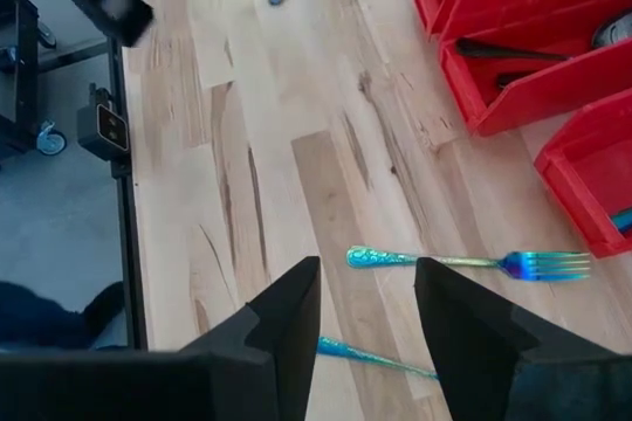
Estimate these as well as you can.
Can you tell if your hand is to the left of the silverware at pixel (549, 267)? Format: JSON
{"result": true}

With a forward move of 0.1 metres, do the fingertips end up beyond where they'd be level with the silverware? Format: JSON
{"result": false}

If you use the silverware as a reference, is the patterned handle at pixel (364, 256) on the left or the right in the photo? Format: JSON
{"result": "left"}

